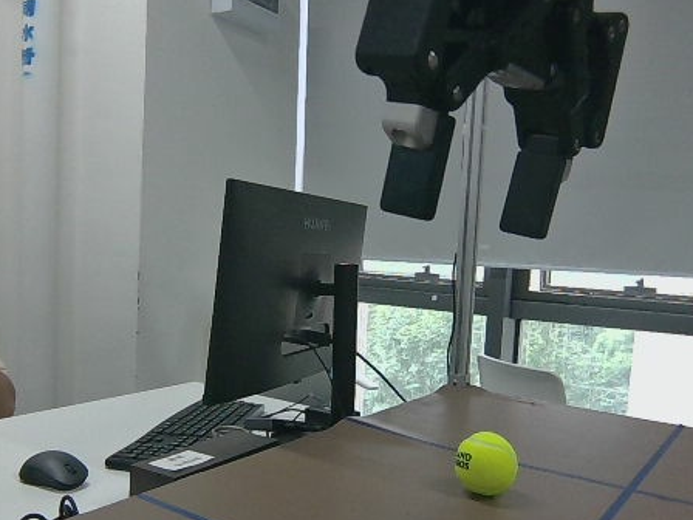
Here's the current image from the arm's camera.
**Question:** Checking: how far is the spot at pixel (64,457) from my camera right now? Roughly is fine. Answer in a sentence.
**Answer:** In camera coordinates, the spot at pixel (64,457) has a depth of 102 centimeters.

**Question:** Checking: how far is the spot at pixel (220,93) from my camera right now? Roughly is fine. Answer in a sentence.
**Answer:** In camera coordinates, the spot at pixel (220,93) has a depth of 261 centimeters.

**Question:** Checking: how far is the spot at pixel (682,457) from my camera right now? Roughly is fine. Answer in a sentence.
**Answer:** In camera coordinates, the spot at pixel (682,457) has a depth of 97 centimeters.

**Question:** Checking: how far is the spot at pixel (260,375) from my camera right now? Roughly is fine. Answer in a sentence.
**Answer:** In camera coordinates, the spot at pixel (260,375) has a depth of 109 centimeters.

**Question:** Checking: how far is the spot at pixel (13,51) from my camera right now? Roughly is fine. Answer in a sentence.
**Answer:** In camera coordinates, the spot at pixel (13,51) has a depth of 244 centimeters.

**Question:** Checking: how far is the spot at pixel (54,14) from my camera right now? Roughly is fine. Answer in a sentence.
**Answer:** In camera coordinates, the spot at pixel (54,14) has a depth of 242 centimeters.

